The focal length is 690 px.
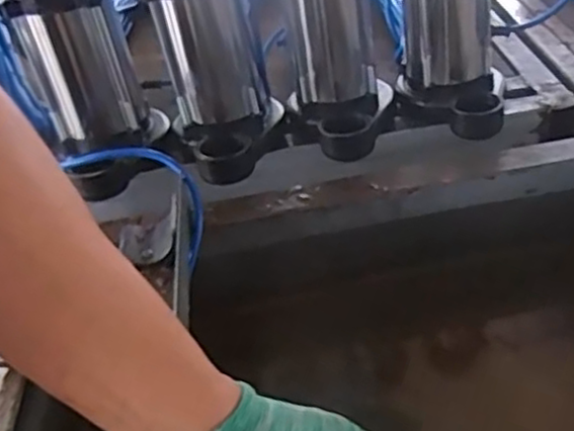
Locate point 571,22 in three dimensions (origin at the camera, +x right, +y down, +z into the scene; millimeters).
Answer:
(395, -269, 926)

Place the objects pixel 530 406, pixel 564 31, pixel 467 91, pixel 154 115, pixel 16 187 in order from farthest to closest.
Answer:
pixel 564 31 → pixel 154 115 → pixel 467 91 → pixel 530 406 → pixel 16 187

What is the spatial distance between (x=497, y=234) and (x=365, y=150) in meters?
0.165

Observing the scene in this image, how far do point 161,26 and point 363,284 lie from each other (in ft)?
1.078

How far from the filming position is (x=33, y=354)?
0.355 metres

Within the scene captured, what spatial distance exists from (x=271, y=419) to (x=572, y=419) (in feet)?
1.179

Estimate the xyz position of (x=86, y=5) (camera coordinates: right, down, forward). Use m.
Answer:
(-0.183, -0.195, 0.682)

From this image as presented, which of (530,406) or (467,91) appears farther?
(467,91)

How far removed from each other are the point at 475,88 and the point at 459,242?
0.164m

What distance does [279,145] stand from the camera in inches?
30.89

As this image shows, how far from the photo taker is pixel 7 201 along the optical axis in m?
0.334

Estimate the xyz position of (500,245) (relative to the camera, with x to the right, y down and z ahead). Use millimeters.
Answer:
(225, 31, 708)

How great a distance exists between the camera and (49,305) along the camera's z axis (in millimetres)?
339

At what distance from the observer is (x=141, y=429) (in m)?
0.364

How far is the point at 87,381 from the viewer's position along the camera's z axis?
35.6 cm

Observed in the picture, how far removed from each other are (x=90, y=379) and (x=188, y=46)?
1.456 feet

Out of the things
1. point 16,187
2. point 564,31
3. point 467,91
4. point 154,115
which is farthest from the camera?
point 564,31

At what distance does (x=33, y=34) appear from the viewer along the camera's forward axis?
2.330ft

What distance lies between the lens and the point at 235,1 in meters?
0.696

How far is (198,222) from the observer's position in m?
0.667

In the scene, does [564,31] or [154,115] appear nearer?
[154,115]

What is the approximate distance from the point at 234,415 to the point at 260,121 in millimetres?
429
